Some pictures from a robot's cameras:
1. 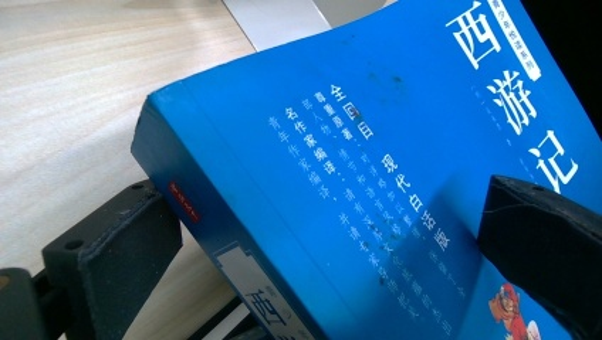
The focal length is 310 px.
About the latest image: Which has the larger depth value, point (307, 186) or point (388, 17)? point (388, 17)
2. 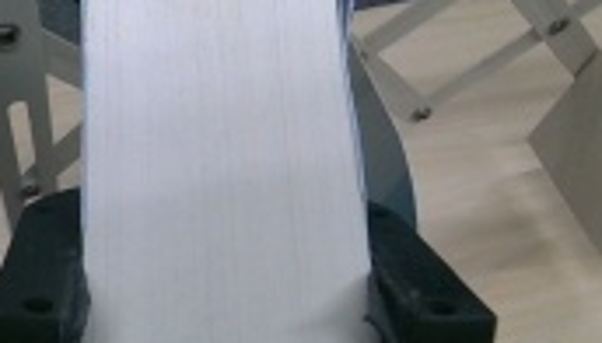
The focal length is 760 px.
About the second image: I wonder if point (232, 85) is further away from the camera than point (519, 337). no
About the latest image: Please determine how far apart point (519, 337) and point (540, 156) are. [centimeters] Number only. 9.0
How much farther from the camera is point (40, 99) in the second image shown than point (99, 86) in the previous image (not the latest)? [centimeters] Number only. 9.3
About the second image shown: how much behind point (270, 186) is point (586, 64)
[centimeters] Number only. 27.0
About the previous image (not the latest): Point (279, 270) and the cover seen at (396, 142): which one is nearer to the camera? point (279, 270)
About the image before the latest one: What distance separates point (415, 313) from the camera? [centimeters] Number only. 8.4
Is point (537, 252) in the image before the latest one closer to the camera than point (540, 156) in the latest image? yes
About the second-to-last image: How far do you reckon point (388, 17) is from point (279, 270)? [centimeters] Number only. 9.5
